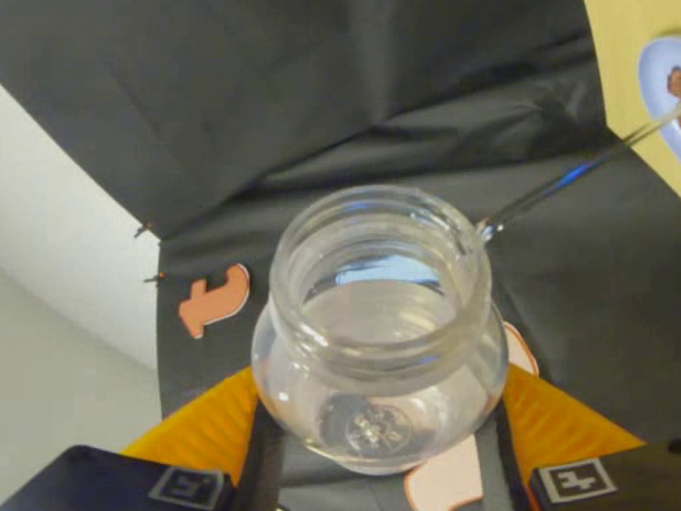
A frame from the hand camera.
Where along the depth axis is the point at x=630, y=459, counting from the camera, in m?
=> 0.070 m.
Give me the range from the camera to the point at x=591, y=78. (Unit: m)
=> 0.807 m.
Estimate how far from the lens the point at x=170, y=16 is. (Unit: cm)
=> 86.1 cm.
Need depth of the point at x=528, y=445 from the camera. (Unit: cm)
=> 9.3 cm.
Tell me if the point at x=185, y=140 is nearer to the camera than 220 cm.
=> Yep.
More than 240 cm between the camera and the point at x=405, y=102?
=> Nope.
